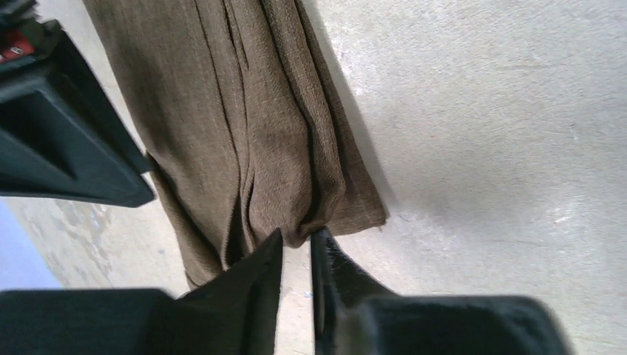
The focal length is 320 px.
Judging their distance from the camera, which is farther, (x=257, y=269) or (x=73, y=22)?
(x=73, y=22)

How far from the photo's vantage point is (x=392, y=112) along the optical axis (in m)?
0.142

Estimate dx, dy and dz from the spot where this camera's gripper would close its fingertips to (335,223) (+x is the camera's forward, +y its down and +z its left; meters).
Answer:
(0.021, -0.002, -0.017)

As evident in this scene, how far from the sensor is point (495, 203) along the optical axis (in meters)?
0.134

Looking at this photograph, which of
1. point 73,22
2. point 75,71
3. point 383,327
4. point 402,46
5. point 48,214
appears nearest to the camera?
point 383,327

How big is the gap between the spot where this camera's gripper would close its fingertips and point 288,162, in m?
0.036

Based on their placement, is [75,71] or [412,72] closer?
[412,72]

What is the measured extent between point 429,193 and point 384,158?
0.026 m

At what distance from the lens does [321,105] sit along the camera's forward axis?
14.9 cm

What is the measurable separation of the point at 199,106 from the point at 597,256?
0.203 m

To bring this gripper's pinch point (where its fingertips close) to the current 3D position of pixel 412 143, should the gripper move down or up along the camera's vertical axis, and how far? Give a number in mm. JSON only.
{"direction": "up", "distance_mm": 42}

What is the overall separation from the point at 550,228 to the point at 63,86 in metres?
0.201

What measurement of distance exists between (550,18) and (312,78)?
3.59 inches

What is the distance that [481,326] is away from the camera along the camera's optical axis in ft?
0.107

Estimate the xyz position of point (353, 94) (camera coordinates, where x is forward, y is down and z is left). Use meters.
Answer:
(0.148, -0.040, -0.017)

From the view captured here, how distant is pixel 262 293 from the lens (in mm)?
84

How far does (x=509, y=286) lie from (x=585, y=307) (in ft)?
0.091

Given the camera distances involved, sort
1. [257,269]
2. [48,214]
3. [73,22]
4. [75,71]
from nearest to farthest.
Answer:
[257,269] < [75,71] < [73,22] < [48,214]

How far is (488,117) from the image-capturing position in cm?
12.4

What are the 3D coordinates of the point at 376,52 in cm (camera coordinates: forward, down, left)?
(13.6, -5.5, -2.5)

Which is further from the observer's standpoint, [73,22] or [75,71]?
[73,22]

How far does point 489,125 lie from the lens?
0.125m

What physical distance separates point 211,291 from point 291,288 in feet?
0.477

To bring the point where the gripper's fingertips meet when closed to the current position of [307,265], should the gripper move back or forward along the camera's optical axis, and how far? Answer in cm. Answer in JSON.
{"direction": "forward", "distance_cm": 5.4}

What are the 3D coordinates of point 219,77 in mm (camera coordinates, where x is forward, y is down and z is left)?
(174, -57, 54)

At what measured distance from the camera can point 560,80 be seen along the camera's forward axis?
109 millimetres

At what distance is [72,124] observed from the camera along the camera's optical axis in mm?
130
